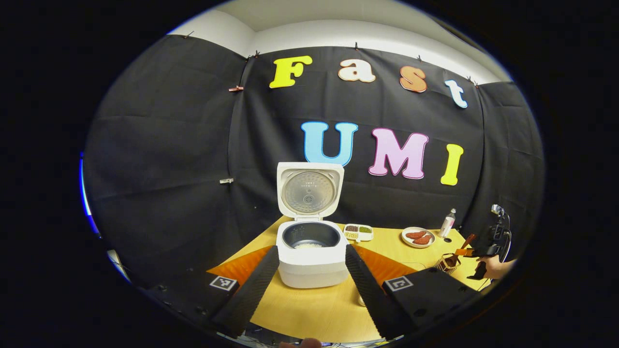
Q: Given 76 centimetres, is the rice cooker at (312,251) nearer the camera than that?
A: Yes.
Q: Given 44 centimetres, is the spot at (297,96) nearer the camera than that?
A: No.
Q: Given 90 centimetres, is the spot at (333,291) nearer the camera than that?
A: Yes.
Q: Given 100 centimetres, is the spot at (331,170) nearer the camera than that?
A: Yes.
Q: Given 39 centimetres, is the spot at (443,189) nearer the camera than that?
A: No.
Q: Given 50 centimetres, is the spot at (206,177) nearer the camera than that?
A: No.
